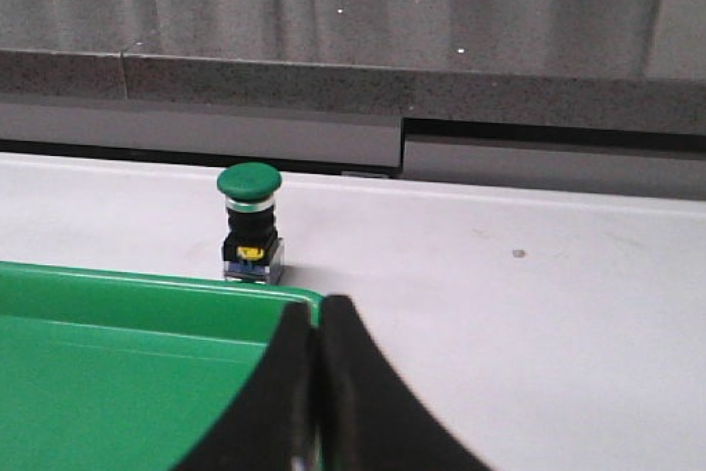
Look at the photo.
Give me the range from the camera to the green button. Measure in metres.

About 0.395 m

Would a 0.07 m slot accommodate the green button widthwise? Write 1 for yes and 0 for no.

1

